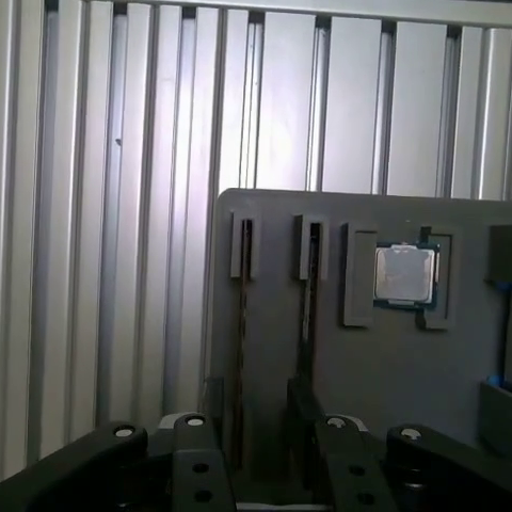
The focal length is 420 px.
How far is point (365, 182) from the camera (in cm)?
24.9
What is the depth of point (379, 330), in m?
0.244
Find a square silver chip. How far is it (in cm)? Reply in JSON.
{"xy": [404, 266], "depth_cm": 23.5}
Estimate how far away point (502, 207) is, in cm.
24.4
